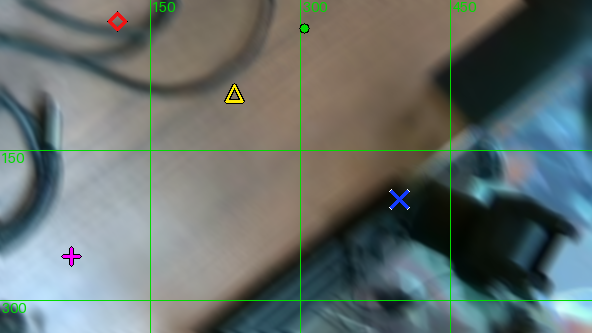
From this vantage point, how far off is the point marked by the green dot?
40.1 centimeters.
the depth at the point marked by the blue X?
51.4 centimeters.
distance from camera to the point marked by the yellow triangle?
37.8 centimeters.
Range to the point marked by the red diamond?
30.3 centimeters.
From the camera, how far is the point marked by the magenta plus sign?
33.3 centimeters.
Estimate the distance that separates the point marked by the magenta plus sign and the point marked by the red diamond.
15.4 centimeters.
